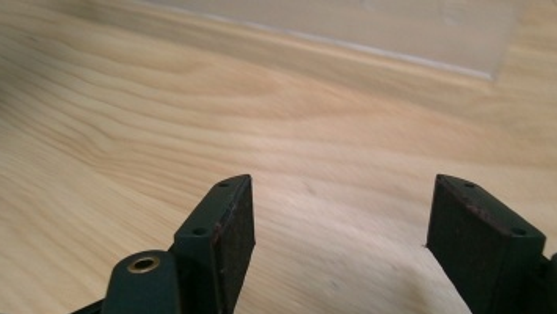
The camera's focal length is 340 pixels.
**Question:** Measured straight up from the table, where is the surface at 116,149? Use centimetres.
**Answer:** 0.0 cm

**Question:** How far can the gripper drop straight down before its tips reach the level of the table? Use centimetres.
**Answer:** 2.2 cm

